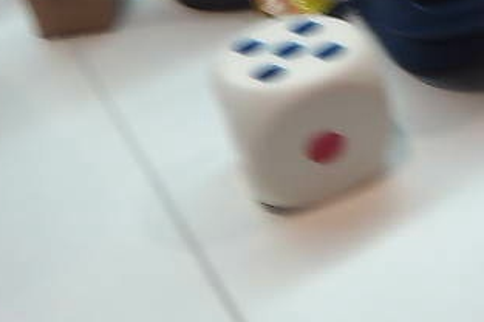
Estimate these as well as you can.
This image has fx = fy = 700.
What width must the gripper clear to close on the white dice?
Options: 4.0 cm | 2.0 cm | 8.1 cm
8.1 cm
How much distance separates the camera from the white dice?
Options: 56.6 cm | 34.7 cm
34.7 cm
